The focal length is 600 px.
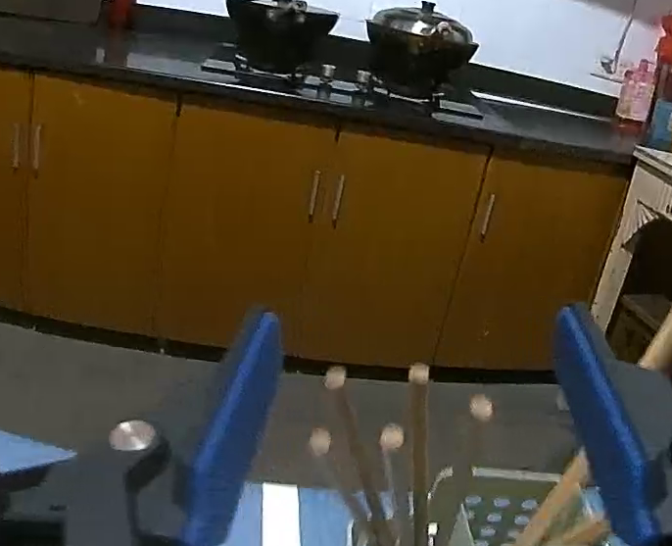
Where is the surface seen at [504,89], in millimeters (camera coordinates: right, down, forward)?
(575, -626, 1941)

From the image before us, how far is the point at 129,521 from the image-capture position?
76 millimetres

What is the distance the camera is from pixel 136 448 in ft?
0.288

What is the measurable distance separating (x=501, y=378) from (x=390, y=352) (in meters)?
0.384

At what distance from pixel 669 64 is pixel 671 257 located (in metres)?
0.783

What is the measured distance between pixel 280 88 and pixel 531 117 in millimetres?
806

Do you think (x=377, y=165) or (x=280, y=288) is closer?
(x=377, y=165)

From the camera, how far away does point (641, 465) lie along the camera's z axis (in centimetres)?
8.2

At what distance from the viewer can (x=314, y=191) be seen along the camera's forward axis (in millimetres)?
1461

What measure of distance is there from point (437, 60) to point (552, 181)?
45.7cm

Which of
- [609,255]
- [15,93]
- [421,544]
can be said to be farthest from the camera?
[609,255]

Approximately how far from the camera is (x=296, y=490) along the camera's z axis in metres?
0.489

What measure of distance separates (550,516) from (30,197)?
4.800 feet

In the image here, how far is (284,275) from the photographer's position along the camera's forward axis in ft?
5.136

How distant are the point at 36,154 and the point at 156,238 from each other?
37.9 cm

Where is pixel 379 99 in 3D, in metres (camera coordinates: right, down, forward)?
(0.105, -0.429, 1.448)

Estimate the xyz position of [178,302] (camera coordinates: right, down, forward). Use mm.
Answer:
(-423, 87, 1585)

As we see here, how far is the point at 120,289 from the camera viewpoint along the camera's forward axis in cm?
155.6

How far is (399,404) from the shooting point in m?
1.654

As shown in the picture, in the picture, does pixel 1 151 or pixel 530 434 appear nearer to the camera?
pixel 1 151

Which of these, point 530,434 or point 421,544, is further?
point 530,434

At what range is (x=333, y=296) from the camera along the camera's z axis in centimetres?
160.6

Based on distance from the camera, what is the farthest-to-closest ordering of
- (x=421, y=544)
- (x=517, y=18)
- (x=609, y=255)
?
1. (x=517, y=18)
2. (x=609, y=255)
3. (x=421, y=544)
